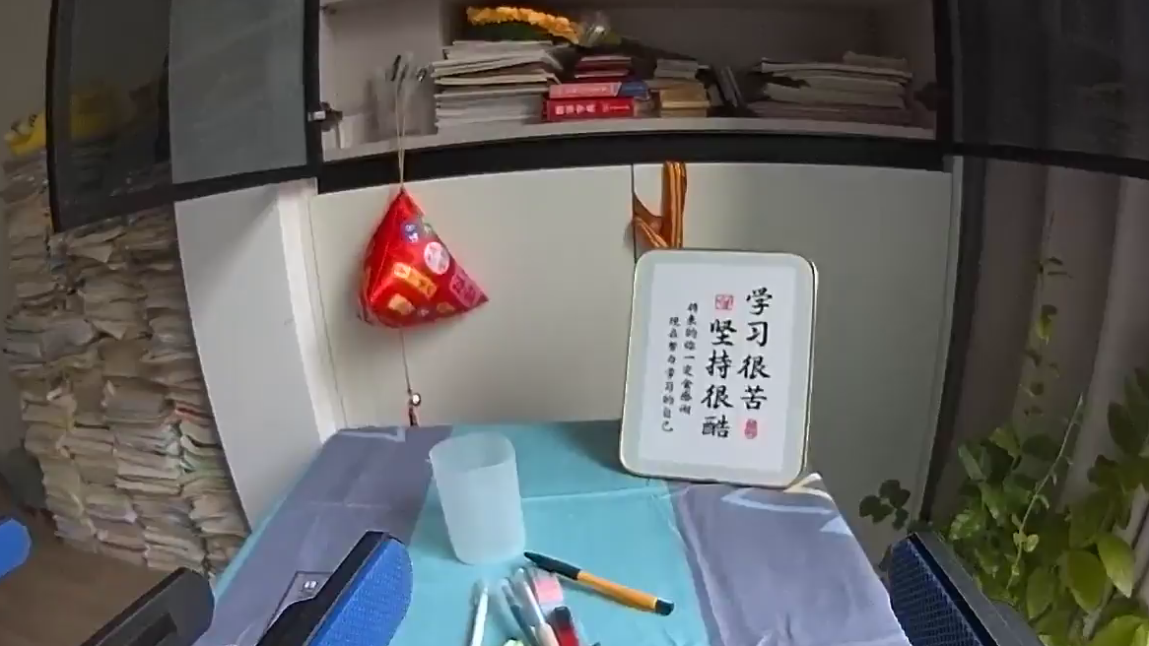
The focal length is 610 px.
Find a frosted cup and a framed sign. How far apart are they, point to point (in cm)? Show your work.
Frosted cup: pixel (462, 475), depth ≈ 45.8 cm
Framed sign: pixel (719, 324), depth ≈ 62.5 cm
Difference in the image plane ≈ 25.4 cm
Depth difference = 62.5 - 45.8 = 16.7 cm
Straight-line distance = √(difference in the image plane² + depth difference²) = √(25.4² + 16.7²) = 30.4 cm
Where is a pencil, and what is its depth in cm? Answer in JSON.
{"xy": [627, 595], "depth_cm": 44.4}
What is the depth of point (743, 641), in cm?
40.3
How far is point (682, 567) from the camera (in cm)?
48.7
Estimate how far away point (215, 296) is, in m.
0.816
